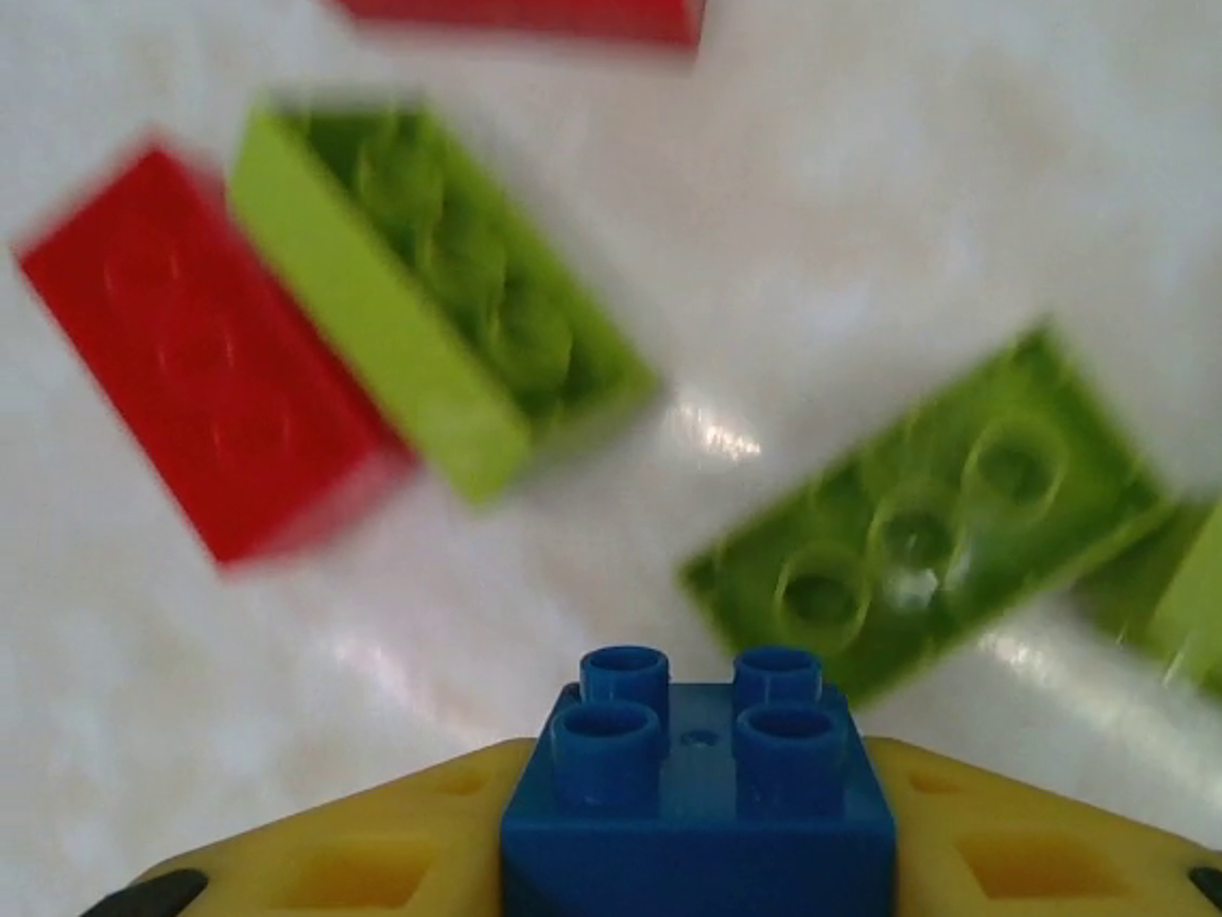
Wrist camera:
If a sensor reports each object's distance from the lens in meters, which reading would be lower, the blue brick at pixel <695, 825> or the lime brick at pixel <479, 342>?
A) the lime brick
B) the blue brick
B) the blue brick
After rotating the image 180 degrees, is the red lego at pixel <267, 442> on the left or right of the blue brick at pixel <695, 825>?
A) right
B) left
A) right
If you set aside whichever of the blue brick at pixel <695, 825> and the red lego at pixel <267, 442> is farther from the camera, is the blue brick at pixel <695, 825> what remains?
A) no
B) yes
B) yes
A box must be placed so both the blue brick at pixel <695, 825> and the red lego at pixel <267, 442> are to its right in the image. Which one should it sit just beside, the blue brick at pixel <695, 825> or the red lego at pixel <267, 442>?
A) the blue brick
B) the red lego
B) the red lego
